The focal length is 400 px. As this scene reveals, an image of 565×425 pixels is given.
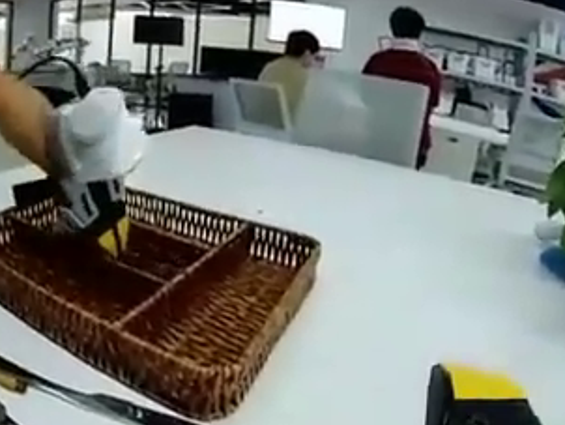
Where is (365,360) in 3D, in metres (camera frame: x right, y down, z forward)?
(0.083, 0.138, 0.352)

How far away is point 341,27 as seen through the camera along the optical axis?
2636mm

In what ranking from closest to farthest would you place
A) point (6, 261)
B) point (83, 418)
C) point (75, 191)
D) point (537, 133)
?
point (83, 418) → point (75, 191) → point (6, 261) → point (537, 133)

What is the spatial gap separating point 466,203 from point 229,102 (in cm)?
341.3

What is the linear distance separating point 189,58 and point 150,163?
177.80 inches

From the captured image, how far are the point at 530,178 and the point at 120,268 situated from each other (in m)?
2.60

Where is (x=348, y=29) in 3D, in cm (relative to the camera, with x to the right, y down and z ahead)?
(86.4, -212.5, 428.5)

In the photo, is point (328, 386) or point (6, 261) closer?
point (328, 386)

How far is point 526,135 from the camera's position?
214.7 cm

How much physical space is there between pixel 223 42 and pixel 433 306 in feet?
16.51

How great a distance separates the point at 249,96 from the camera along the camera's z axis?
2.29 m

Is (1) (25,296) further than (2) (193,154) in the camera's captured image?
No

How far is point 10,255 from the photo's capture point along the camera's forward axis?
0.39 m

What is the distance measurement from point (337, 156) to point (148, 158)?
546 millimetres

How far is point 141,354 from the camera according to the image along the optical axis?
0.26m

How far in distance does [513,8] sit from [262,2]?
3.15 metres

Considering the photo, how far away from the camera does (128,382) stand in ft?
0.89

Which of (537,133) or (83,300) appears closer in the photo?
(83,300)

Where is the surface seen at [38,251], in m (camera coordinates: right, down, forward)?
(-0.277, 0.049, 0.391)

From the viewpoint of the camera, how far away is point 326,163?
1042 mm

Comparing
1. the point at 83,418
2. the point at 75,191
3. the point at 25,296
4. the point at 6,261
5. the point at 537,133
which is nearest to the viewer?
the point at 83,418

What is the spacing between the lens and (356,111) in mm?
1247

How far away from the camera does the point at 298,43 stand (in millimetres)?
2201
